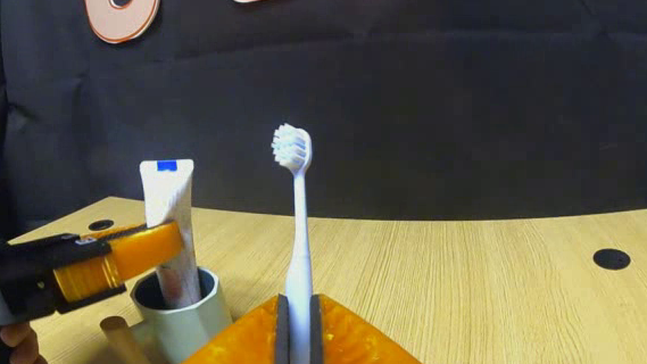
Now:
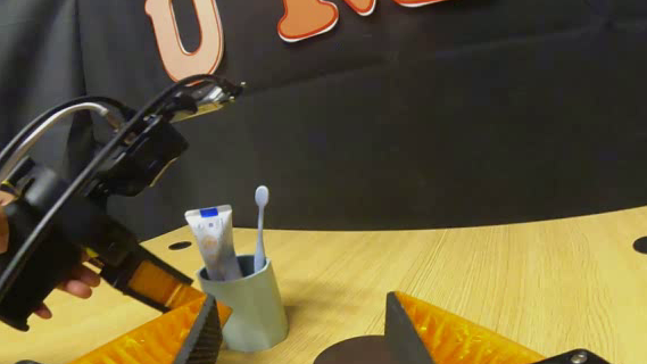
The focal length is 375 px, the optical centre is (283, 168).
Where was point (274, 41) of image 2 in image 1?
[221, 0]
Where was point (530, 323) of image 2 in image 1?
[503, 340]
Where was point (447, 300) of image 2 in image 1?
[410, 306]
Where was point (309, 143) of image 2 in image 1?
[249, 118]
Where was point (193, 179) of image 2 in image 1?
[113, 143]
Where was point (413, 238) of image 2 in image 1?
[360, 229]
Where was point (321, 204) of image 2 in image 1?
[257, 184]
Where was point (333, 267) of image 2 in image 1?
[276, 262]
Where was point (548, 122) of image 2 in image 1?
[520, 122]
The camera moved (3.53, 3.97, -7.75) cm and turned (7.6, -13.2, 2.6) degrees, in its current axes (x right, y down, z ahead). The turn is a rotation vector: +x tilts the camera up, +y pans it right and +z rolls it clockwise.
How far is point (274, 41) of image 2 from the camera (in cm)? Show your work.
Match in image 1: (221, 0)
Lens distortion: too large to triangulate
Depth by eye ≈ 67.2 cm
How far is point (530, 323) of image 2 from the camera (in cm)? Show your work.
Match in image 1: (503, 340)
Lens distortion: too large to triangulate
Depth by eye ≈ 26.8 cm
